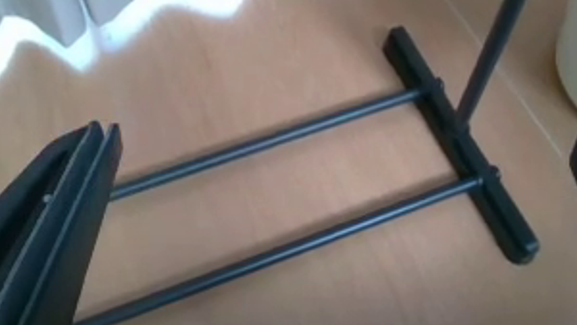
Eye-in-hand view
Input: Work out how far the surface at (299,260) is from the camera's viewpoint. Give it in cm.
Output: about 82.6 cm
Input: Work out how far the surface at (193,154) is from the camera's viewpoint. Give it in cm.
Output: about 90.2 cm
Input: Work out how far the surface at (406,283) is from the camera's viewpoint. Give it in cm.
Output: about 81.0 cm
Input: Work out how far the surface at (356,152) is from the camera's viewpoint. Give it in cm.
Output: about 90.7 cm
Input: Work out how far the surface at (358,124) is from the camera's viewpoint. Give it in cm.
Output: about 93.1 cm
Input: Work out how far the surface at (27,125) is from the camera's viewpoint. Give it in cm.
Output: about 92.2 cm
